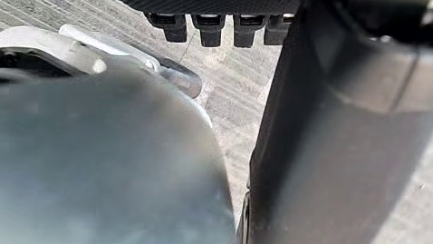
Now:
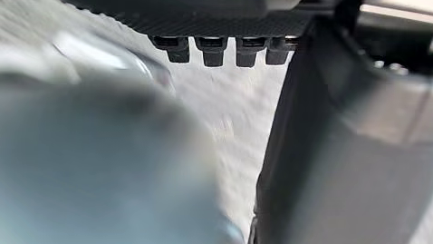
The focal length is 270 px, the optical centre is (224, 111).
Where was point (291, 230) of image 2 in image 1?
on the gripper
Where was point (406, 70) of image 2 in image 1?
on the gripper
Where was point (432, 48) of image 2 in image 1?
on the gripper
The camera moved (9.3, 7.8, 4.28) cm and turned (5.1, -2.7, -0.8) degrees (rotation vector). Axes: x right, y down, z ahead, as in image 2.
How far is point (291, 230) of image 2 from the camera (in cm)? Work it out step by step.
In image 1: it moves with the camera, so can't triangulate
Depth by eye ≈ 6.8 cm
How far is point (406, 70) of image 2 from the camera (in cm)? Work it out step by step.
In image 1: it moves with the camera, so can't triangulate
Depth by eye ≈ 4.9 cm
